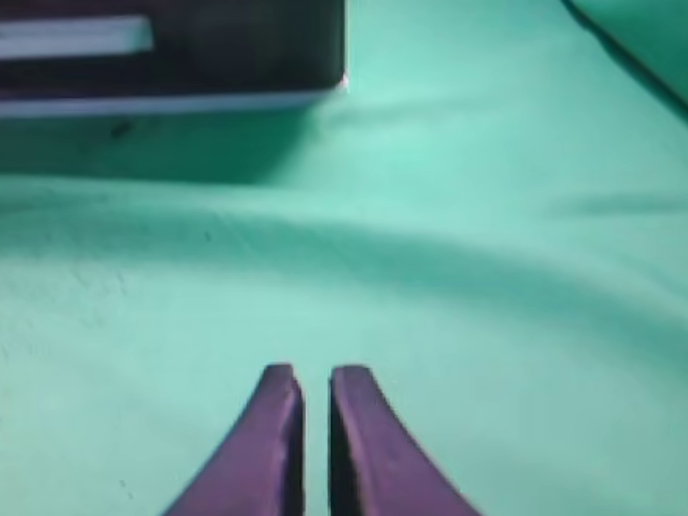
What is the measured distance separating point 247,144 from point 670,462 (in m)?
0.24

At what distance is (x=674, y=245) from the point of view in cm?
32.3

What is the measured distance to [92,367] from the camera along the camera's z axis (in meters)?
0.28

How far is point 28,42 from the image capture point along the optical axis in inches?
14.85

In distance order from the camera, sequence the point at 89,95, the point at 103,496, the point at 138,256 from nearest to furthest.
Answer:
the point at 103,496, the point at 138,256, the point at 89,95

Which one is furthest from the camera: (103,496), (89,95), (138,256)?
(89,95)

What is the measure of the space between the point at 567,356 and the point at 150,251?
0.559ft

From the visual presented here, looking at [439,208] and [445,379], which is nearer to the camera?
[445,379]

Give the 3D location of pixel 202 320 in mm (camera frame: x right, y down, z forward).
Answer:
(-54, 24, 292)

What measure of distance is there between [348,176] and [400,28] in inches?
7.66

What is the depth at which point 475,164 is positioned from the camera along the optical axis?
381mm

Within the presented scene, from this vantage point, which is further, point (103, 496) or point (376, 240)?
point (376, 240)

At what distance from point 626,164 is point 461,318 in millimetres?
148

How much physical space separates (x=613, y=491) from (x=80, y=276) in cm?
21.0

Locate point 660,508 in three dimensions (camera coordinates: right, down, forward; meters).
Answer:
(0.091, 0.072, 0.233)

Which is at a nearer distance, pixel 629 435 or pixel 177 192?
pixel 629 435

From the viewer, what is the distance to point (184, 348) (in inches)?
11.09

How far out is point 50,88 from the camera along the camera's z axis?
1.322ft

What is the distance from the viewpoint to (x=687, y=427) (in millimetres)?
254

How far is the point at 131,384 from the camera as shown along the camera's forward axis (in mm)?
270

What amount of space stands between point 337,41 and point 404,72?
8.9cm

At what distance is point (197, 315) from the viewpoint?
0.29m

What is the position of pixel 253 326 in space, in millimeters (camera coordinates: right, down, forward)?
(-34, 26, 289)
